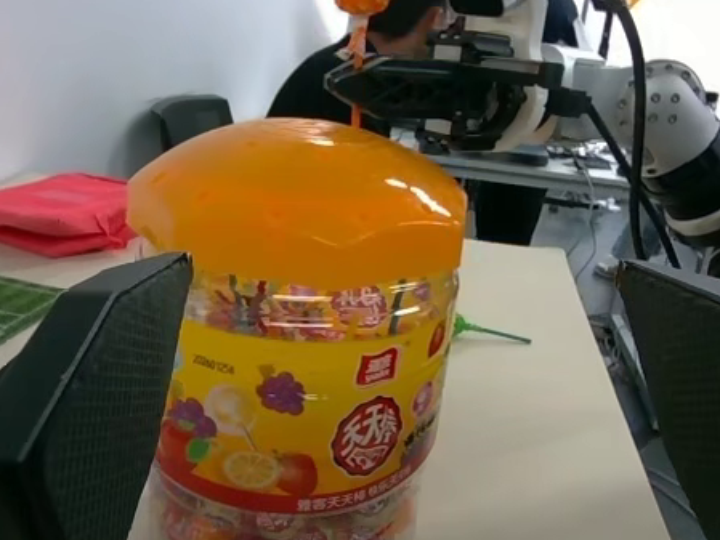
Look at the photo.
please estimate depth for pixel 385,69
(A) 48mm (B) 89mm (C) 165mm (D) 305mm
D
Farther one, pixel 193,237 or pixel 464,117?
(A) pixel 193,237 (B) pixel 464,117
B
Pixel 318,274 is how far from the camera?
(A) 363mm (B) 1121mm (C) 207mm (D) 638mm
C
